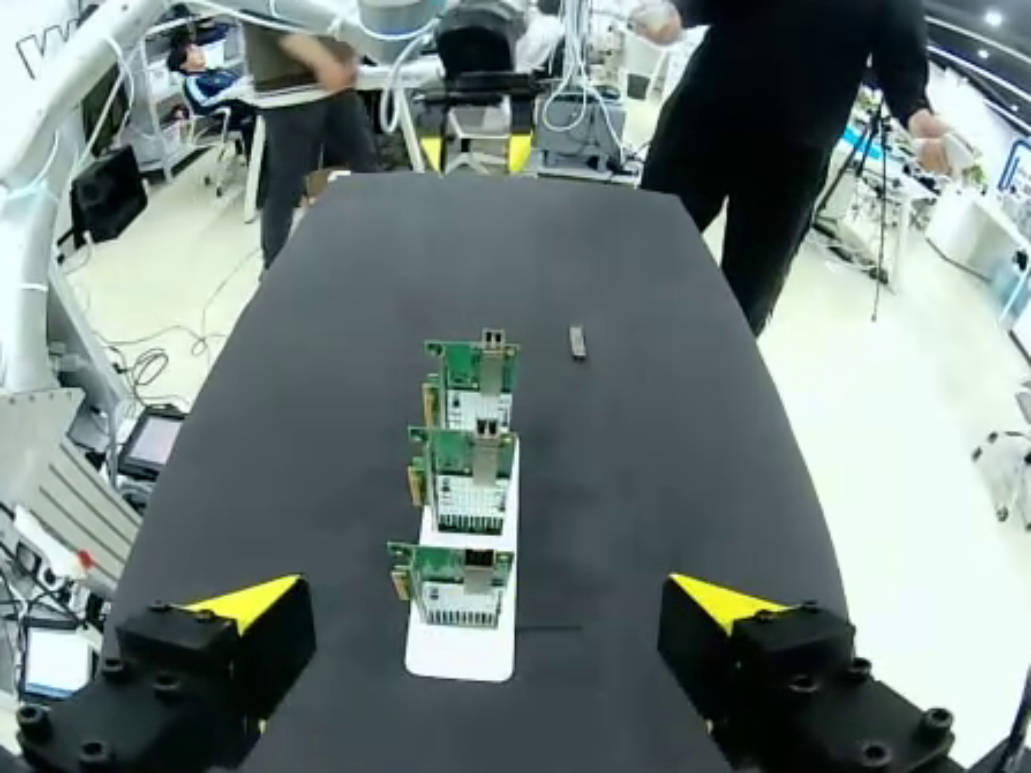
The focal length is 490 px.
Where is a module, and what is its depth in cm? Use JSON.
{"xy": [455, 584], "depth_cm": 27.4}
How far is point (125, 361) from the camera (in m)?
1.555
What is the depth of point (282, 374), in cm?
50.6
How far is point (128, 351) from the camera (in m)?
1.591
